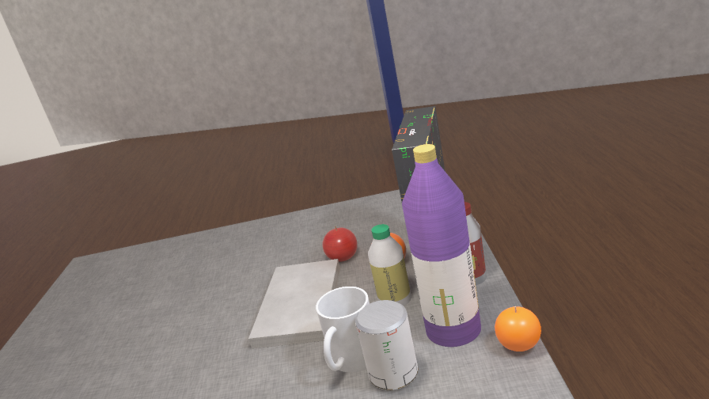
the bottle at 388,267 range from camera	37.3 inches
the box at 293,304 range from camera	40.1 inches
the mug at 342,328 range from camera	32.5 inches
